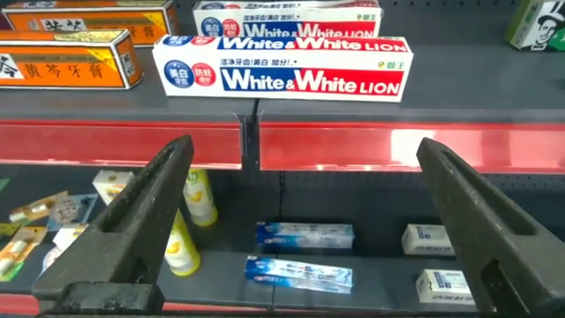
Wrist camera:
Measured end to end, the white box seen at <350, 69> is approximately 20.8cm.
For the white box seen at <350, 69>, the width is 4.8cm.
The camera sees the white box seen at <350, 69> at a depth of 23.2cm.
